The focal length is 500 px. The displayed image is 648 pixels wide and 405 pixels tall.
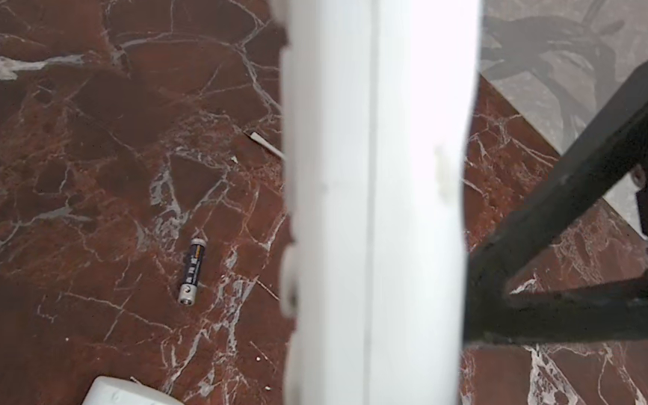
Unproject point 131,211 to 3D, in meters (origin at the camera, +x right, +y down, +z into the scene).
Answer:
(-0.127, 0.007, 0.359)

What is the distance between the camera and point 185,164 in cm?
39.2

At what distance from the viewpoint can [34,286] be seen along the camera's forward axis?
1.030ft

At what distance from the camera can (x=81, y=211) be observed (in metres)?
0.348

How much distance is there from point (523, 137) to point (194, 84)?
14.20 inches

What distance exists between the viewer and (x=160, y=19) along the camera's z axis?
463 millimetres

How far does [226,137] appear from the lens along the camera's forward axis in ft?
1.372

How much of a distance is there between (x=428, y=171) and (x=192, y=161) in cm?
36.0

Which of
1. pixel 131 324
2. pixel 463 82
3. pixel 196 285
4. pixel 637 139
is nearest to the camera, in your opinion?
pixel 463 82

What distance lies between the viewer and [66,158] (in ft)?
1.193

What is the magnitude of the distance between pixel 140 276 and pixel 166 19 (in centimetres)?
23.2

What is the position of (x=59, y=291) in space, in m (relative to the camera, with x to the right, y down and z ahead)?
(-0.154, 0.050, 0.317)

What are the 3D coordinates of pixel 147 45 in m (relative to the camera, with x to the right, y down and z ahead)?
(-0.142, -0.120, 0.441)

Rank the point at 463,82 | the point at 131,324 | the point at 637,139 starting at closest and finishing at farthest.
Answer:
the point at 463,82 < the point at 637,139 < the point at 131,324

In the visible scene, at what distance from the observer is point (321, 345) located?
5.8 cm

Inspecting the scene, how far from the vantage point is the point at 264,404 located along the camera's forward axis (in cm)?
31.7

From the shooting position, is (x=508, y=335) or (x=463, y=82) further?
(x=508, y=335)

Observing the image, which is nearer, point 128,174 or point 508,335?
point 508,335

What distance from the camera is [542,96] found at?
636 millimetres

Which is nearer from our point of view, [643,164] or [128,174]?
[643,164]

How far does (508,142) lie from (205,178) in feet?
1.109

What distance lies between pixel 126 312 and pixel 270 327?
0.089 m

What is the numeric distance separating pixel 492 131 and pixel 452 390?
0.526m
